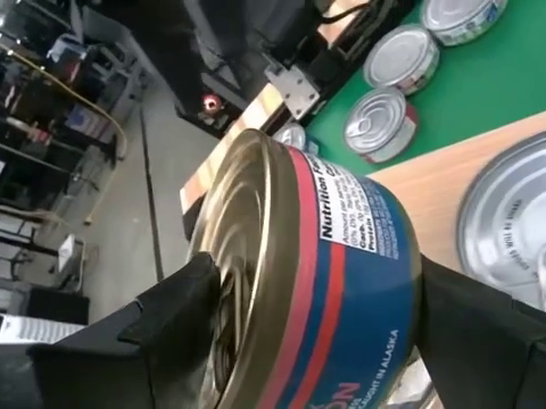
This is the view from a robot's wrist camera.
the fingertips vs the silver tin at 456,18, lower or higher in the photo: lower
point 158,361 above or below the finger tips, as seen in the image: below
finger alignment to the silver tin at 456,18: right 192 millimetres; up 116 millimetres
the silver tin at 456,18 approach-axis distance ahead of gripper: 359 millimetres
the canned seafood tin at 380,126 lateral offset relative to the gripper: right 110 millimetres
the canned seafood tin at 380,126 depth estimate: 419 millimetres
